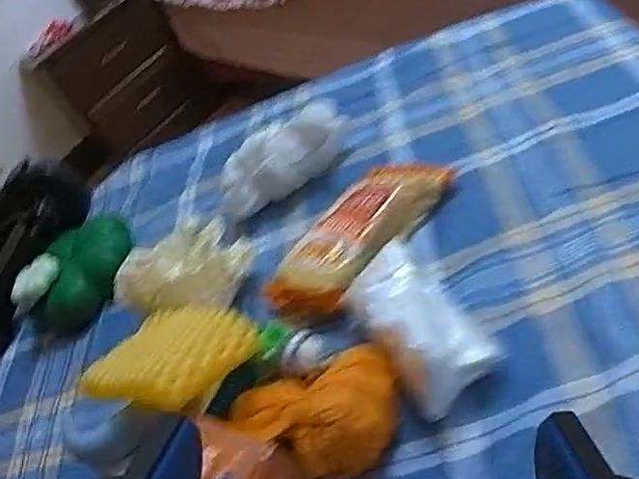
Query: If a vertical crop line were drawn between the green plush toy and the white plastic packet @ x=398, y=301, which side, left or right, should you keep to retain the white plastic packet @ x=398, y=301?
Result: right
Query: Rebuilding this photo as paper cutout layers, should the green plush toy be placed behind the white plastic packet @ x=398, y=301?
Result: yes
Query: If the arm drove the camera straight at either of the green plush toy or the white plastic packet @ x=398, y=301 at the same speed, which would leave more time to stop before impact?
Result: the green plush toy
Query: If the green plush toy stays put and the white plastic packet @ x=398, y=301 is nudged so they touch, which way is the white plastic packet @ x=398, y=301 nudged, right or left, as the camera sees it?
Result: left
